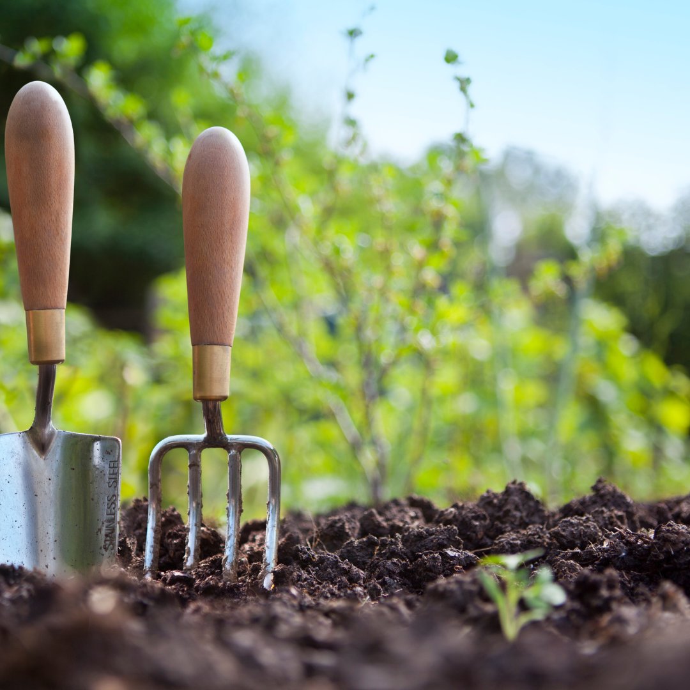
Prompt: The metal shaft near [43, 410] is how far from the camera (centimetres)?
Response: That's 65.5 centimetres.

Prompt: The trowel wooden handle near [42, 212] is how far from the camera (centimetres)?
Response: That's 63.9 centimetres.

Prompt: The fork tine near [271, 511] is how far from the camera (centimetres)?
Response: That's 62.9 centimetres.

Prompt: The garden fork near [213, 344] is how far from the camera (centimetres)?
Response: That's 63.0 centimetres.

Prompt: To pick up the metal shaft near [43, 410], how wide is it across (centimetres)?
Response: The metal shaft near [43, 410]: about 1.0 centimetres.

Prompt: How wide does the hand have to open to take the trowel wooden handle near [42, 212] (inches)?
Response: Roughly 1.4 inches.

